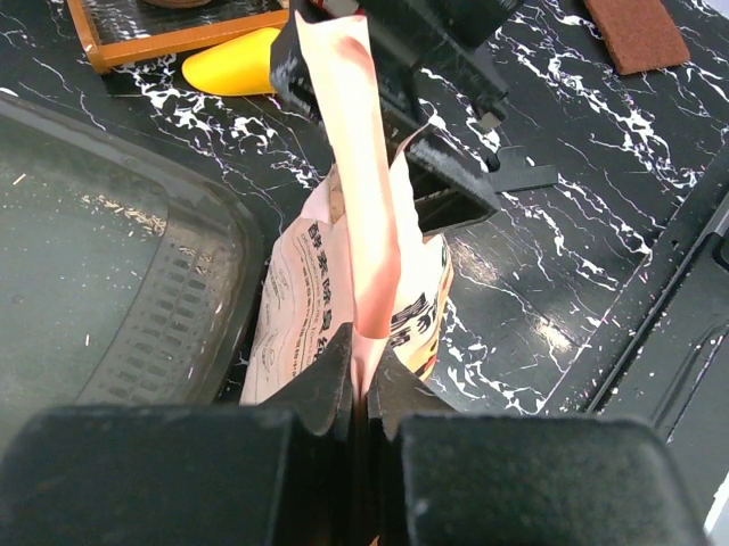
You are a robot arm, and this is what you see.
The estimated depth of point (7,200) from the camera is 37 centimeters.
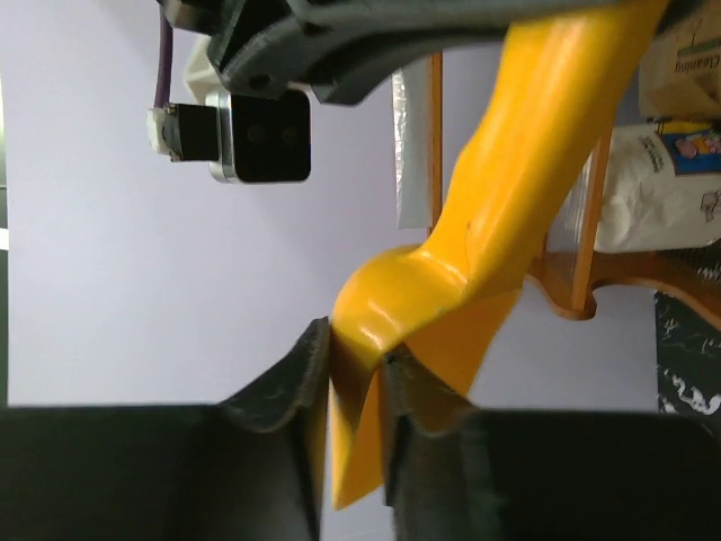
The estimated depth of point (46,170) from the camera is 59 centimeters.
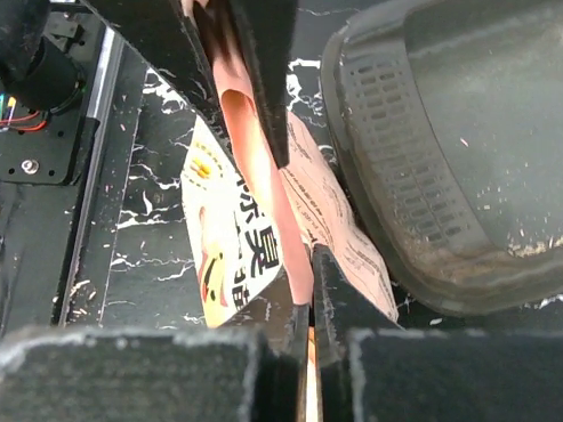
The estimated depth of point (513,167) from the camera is 38 centimeters.
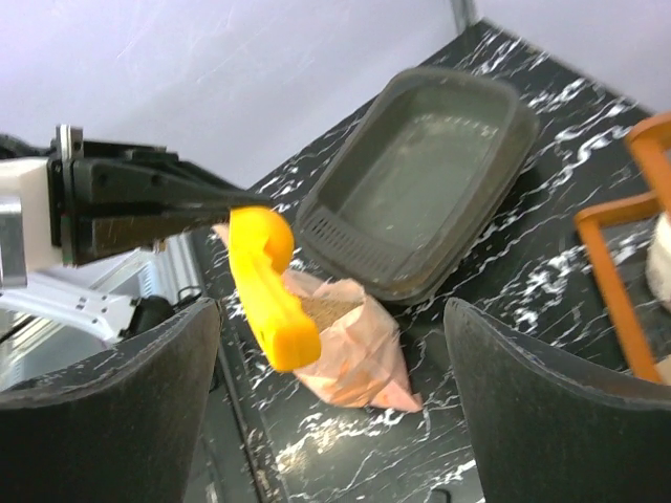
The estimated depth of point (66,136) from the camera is 22 centimeters.
